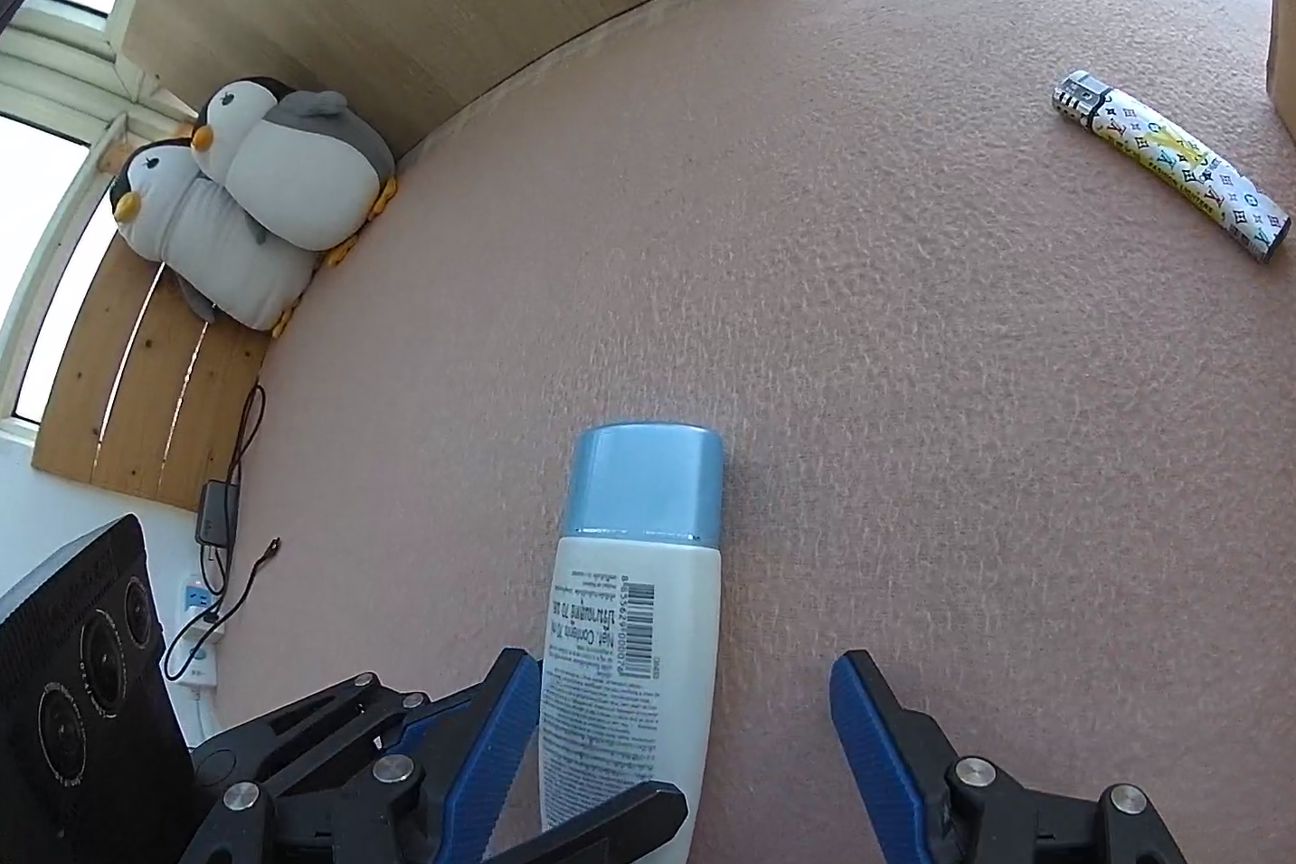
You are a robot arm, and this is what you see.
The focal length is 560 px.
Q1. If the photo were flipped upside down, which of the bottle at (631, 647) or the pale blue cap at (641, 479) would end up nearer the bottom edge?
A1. the pale blue cap

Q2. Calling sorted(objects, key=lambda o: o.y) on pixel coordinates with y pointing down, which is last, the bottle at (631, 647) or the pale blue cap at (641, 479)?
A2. the bottle

